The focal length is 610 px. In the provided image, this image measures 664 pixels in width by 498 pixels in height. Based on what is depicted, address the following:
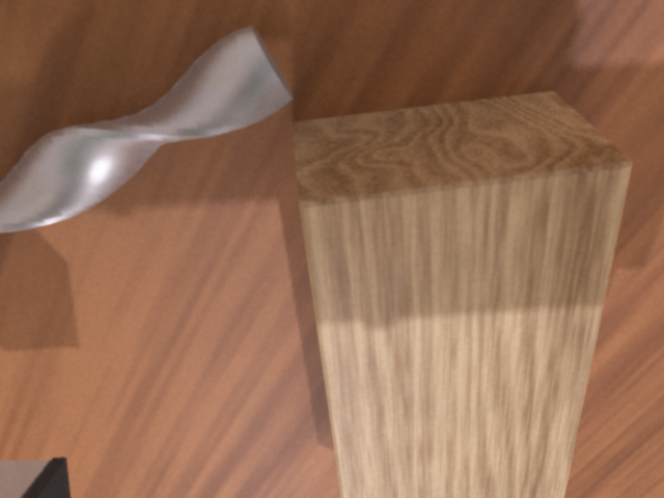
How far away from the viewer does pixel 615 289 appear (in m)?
0.129

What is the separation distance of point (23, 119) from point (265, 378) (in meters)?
0.070

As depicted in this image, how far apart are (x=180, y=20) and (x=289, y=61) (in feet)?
0.057

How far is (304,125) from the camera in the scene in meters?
0.100

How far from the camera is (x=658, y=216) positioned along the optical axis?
120 mm

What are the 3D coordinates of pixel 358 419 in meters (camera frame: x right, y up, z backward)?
(0.004, -0.029, -0.103)

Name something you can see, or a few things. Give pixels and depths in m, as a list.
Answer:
- block (458, 289): 0.089 m

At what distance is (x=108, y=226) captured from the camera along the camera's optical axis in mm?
110

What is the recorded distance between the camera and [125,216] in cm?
10.9

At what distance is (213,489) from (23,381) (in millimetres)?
54

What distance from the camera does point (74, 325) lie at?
0.400ft

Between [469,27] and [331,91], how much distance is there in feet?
0.079

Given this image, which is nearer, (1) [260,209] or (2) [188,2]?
(2) [188,2]

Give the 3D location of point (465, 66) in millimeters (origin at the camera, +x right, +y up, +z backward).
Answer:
(22, 30, -99)

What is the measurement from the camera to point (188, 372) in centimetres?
13.2

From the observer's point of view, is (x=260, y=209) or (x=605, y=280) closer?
(x=605, y=280)

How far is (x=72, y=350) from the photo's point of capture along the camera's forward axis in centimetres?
12.5
